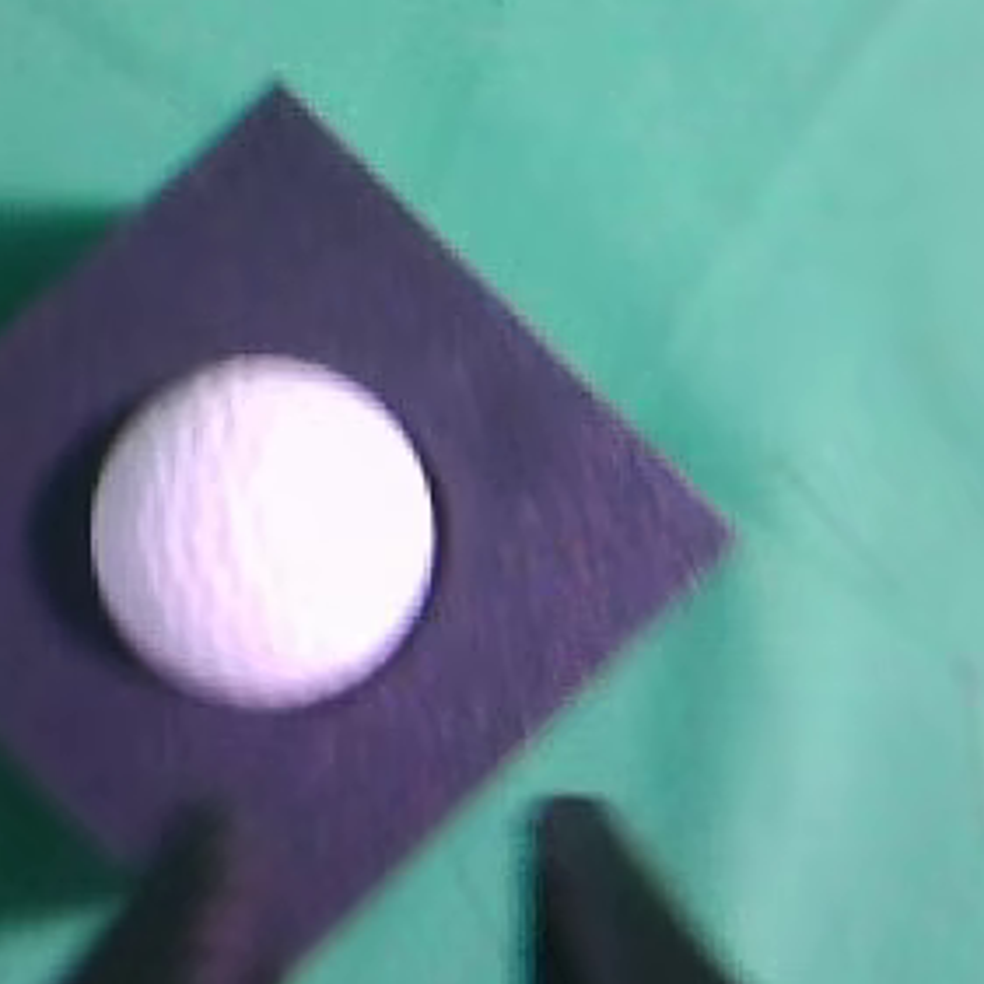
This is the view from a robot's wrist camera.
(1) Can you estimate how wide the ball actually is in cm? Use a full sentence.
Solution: The ball measures 3.9 cm across.
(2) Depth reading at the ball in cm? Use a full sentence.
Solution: Along the camera's viewing axis, the ball is 19.0 cm out.
